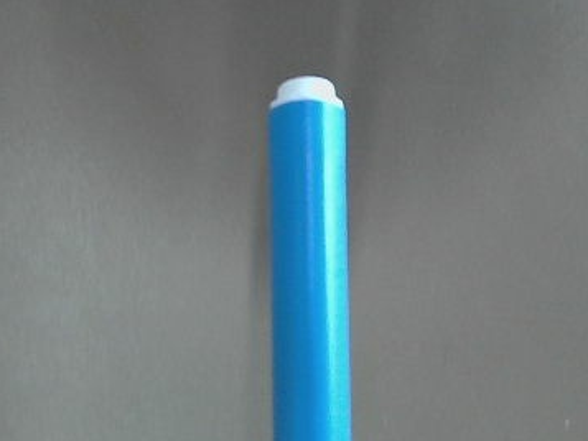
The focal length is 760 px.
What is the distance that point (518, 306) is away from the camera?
259 millimetres

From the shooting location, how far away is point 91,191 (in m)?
0.217

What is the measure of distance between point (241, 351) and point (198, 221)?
4.7 centimetres

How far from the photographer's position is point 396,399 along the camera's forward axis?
26.4 centimetres

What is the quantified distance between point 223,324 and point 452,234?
0.078m

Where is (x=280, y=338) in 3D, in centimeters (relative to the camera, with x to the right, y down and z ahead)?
(-0.2, 2.1, 13.3)

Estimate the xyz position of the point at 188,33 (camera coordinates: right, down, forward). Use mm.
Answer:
(-29, -51, 206)

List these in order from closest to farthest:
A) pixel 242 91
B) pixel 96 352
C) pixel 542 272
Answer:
pixel 242 91 → pixel 96 352 → pixel 542 272

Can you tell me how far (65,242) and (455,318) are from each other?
0.423 ft

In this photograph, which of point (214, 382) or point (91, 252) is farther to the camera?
point (214, 382)

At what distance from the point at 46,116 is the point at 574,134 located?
15.8cm

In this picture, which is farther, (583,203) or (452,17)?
(583,203)

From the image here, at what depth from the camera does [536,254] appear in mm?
253

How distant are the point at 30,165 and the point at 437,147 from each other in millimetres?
120

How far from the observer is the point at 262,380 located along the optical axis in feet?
0.823

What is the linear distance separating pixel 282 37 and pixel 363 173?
0.159ft

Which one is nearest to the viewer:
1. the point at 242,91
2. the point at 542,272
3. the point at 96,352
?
the point at 242,91

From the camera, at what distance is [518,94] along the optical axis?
0.761 ft

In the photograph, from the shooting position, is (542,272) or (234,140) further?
(542,272)

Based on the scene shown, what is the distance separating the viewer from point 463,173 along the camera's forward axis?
0.238m

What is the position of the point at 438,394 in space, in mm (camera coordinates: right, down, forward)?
(50, 60, 266)

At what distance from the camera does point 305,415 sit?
130 mm

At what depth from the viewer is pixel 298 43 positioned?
8.43 inches
